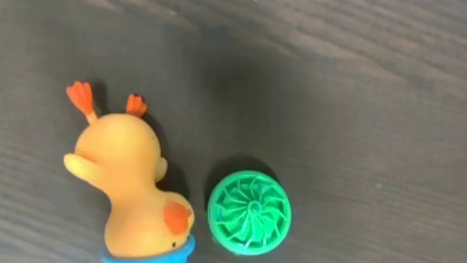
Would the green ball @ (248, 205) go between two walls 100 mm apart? yes
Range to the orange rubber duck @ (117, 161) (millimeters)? 257 mm
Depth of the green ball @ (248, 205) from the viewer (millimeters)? 272 mm
